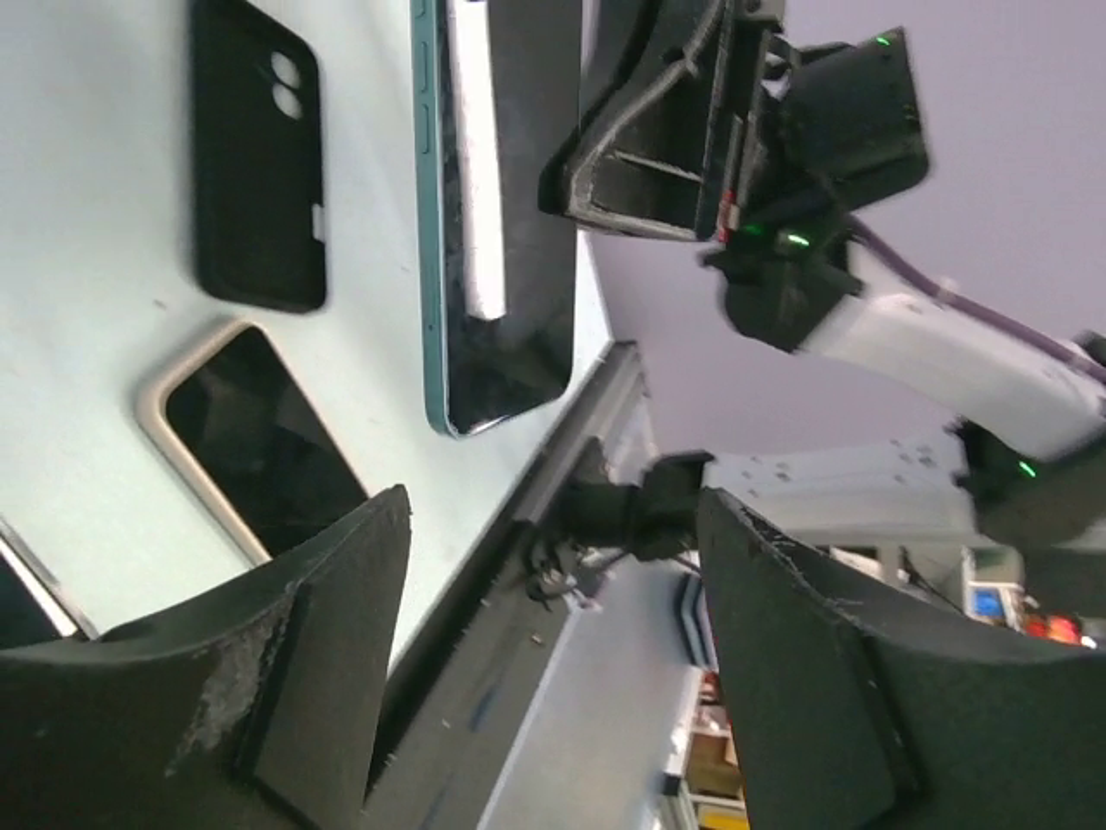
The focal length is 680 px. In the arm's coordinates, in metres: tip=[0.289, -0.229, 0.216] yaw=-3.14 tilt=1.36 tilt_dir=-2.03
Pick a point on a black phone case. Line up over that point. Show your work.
Black phone case: at (260, 215)
Where the gripper would land: (22, 522)
Gap right in the image ≈ 0.082 m
Gap up in the image ≈ 0.156 m
Image right, in the arm's axes = (cos(yaw), sin(yaw)) = (cos(-3.14), sin(-3.14)) = (-1.000, -0.002)
Image up, in the arm's axes = (-sin(yaw), cos(yaw)) = (0.002, -1.000)
Move = gap right × image right + gap up × image up = 0.082 × (-1.000, -0.002) + 0.156 × (0.002, -1.000) = (-0.082, -0.156) m
New position = tip + move = (0.289, -0.229) + (-0.082, -0.156) = (0.207, -0.385) m
Distance to move = √((-0.082)² + (-0.156)²) = 0.176 m
Already lined up (within 0.02 m)? 0.176 ≥ 0.02, so no
